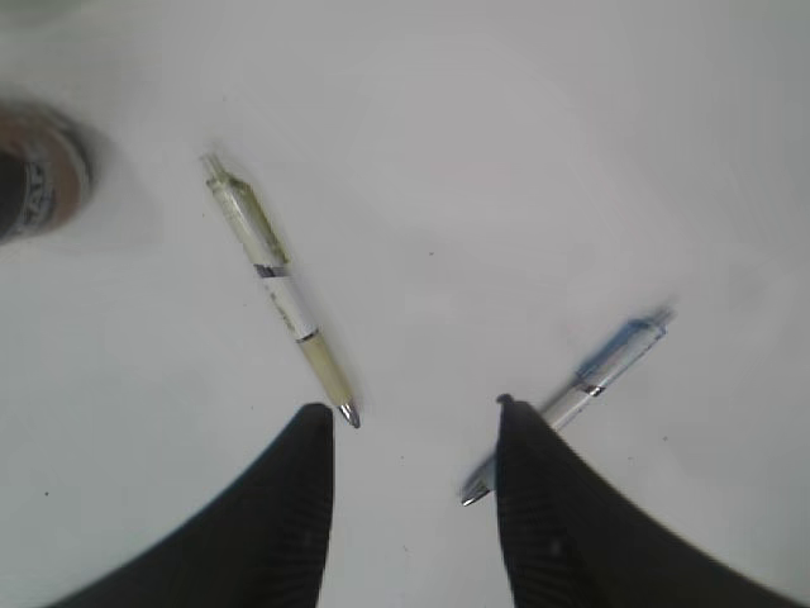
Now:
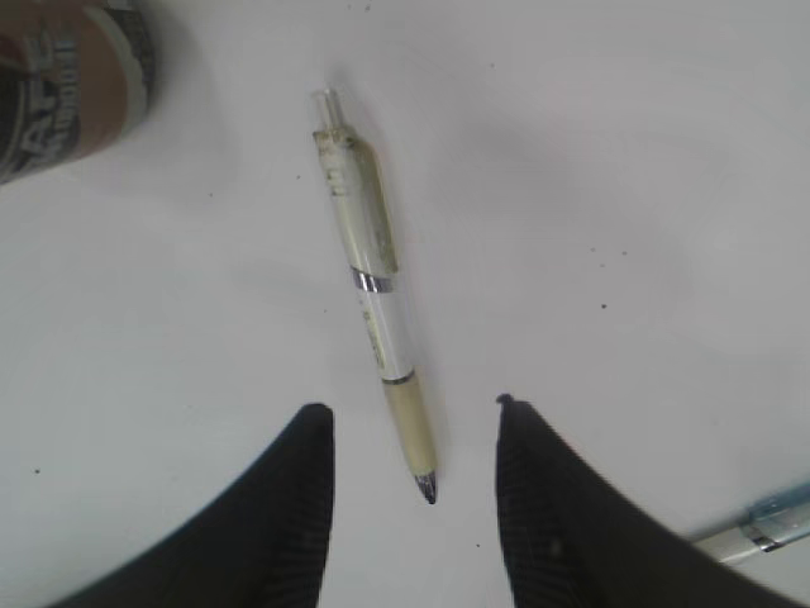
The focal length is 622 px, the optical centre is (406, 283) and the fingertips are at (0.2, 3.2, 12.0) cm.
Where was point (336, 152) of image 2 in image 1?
[223, 190]
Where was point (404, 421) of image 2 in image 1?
[319, 366]
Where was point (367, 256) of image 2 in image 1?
[263, 254]
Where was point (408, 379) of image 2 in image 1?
[314, 335]
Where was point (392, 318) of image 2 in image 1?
[293, 295]
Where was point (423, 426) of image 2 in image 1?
[334, 367]
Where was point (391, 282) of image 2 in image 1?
[285, 269]
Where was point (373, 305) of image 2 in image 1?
[277, 288]
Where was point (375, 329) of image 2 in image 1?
[282, 305]
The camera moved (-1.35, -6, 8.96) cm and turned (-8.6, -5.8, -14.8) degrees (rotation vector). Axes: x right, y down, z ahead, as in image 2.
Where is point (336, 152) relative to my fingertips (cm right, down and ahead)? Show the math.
In image 1: (223, 190)
Lens distortion: small
Corrected for the turn = (223, 190) rotated by (8.6, 5.8, 14.8) degrees = (325, 59)
Disparity in y = 59 - 152 = -93 px
Pixels from centre = 59 - 283 = -224 px
Depth = (focal length × move down - pixels from centre × move ahead) / disparity = (622 × (-6) - (-224) × 8.96) / (-93) = (-3732 - (-2007.04)) / (-93) = -1724.96 / (-93) = 18.5 cm
Right of the camera = (x - centre x) × depth / focal length = (336 - 406) × 18.5 / 622 = -2.1 cm
Down from the camera = (y - centre y) × depth / focal length = (152 - 283) × 18.5 / 622 = -3.9 cm
Offset = (right, down, depth) - fingertips = (-2.1, -3.9, 18.5) - (0.2, 3.2, 12.0) = (-2.3, -7.1, 6.5) cm
Between the fingers? no
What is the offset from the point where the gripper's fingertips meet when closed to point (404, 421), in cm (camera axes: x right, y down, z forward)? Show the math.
In image 1: (319, 366)
Lens distortion: small
Corrected for the turn = (319, 366) rotated by (8.6, 5.8, 14.8) degrees = (376, 256)
Disparity in y = 256 - 421 = -165 px
Pixels from centre = 256 - 283 = -27 px
Depth = (focal length × move down - pixels from centre × move ahead) / disparity = (622 × (-6) - (-27) × 8.96) / (-165) = (-3732 - (-241.92)) / (-165) = -3490.08 / (-165) = 21.2 cm
Right of the camera = (x - centre x) × depth / focal length = (404 - 406) × 21.2 / 622 = -0.1 cm
Down from the camera = (y - centre y) × depth / focal length = (421 - 283) × 21.2 / 622 = 4.7 cm
Offset = (right, down, depth) - fingertips = (-0.1, 4.7, 21.2) - (0.2, 3.2, 12.0) = (-0.3, 1.5, 9.2) cm
Between the fingers? no
